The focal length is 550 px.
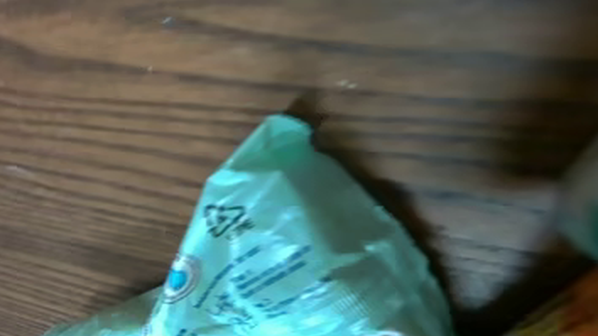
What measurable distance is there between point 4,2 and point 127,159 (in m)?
0.056

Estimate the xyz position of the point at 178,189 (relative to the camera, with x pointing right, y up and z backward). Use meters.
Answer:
(-0.034, -0.006, -0.151)

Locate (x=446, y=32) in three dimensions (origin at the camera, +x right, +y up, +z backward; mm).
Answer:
(29, 26, -109)

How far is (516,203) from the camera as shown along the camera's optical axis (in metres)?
0.116

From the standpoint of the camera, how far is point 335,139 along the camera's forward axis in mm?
127

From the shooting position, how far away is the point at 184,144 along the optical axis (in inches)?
5.69

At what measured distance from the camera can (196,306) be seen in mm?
123

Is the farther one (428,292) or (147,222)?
(147,222)

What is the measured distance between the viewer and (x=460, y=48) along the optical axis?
10.9 cm

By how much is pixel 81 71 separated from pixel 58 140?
26 mm

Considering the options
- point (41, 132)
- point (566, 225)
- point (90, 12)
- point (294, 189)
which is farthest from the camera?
point (41, 132)

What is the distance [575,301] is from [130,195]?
11.7 centimetres

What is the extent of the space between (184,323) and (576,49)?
0.099 meters

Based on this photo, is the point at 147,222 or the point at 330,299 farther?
the point at 147,222

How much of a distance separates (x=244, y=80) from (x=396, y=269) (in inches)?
2.20

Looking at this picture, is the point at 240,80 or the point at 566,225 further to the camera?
the point at 240,80

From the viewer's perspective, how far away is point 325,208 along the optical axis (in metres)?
0.117

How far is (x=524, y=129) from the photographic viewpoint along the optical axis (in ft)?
0.361

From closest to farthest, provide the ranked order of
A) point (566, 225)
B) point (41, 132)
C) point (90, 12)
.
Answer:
1. point (566, 225)
2. point (90, 12)
3. point (41, 132)

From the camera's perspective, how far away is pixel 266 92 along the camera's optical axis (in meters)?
0.129

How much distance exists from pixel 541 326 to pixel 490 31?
5.8cm

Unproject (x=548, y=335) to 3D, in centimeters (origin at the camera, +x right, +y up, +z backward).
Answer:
(4.7, -3.2, -10.3)

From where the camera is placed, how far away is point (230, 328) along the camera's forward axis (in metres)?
0.126
